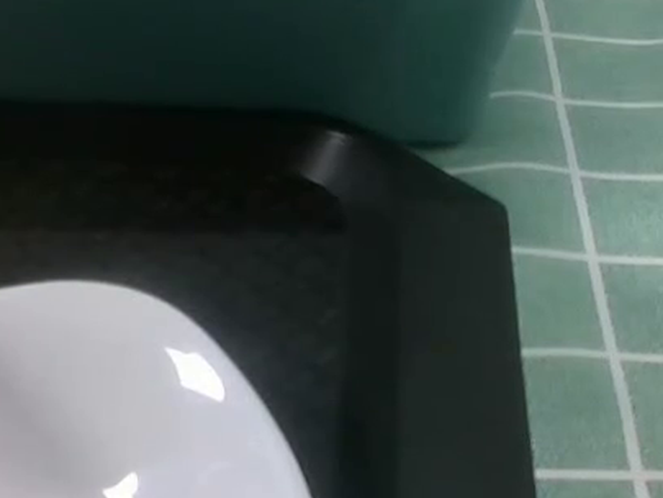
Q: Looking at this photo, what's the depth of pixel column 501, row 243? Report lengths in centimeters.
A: 33.7
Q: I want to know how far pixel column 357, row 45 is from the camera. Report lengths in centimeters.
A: 40.3
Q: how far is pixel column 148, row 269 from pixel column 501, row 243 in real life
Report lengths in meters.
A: 0.095
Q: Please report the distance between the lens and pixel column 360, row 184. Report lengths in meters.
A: 0.391
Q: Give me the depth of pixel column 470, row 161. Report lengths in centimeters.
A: 42.9
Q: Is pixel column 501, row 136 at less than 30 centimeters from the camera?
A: No
